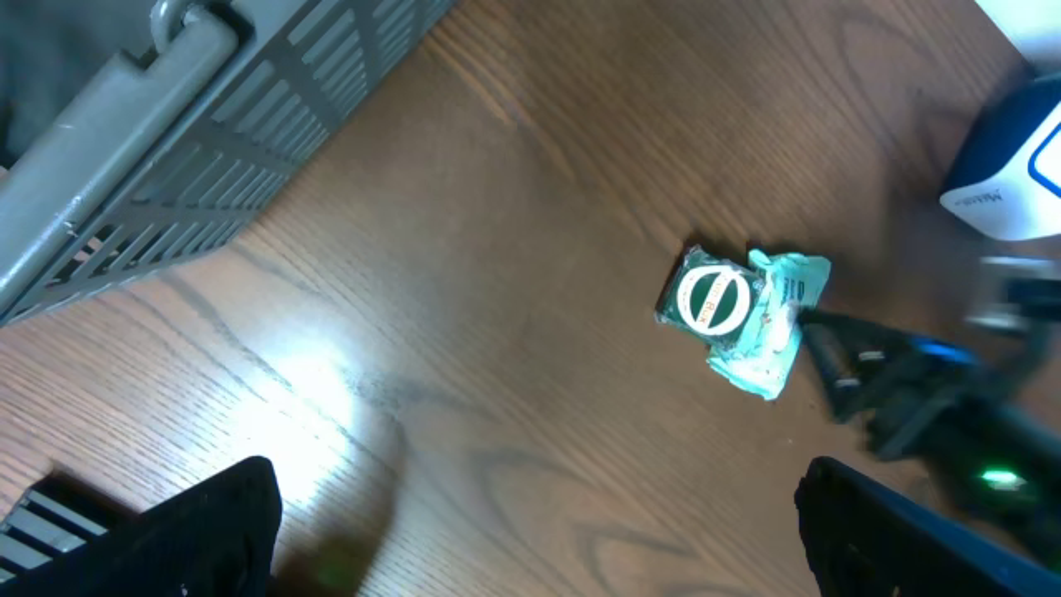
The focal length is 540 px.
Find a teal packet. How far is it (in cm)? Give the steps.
Location: (753, 364)
Edges: (740, 387), (793, 254)
Size in pixels = sqrt((793 - 740)^2 + (387 - 254)^2) = 143 px
True size ≈ 11.4 cm
Depth = focal length * true size / size in pixels = 540 * 11.4 / 143 = 43.0 cm
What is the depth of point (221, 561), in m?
0.083
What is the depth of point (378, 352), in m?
0.397
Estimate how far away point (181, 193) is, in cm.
19.8
